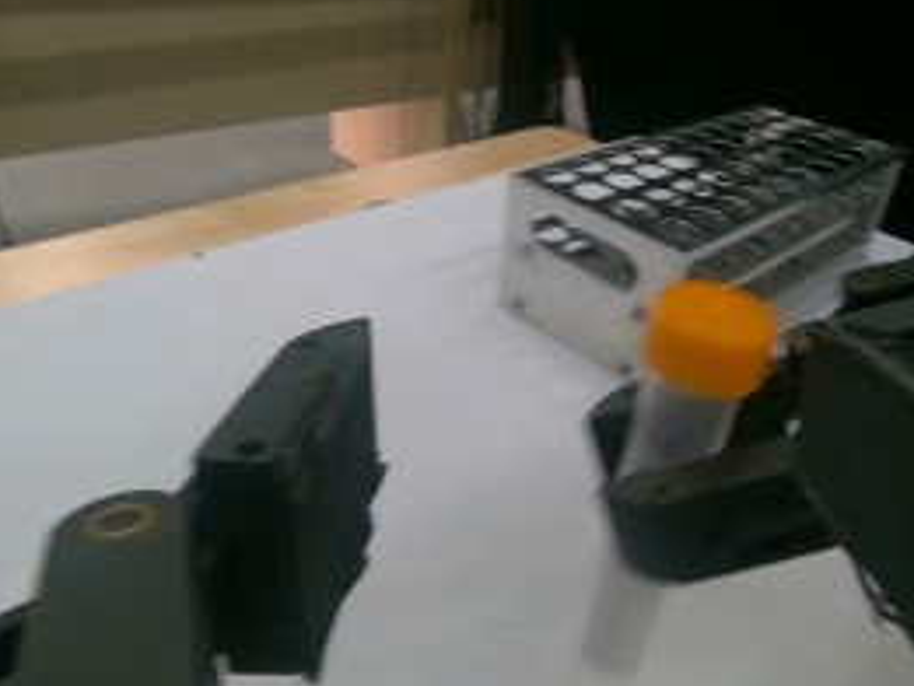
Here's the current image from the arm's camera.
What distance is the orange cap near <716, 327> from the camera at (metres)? Roughly 0.124 metres.
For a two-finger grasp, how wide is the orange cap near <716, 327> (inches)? Roughly 0.8 inches.
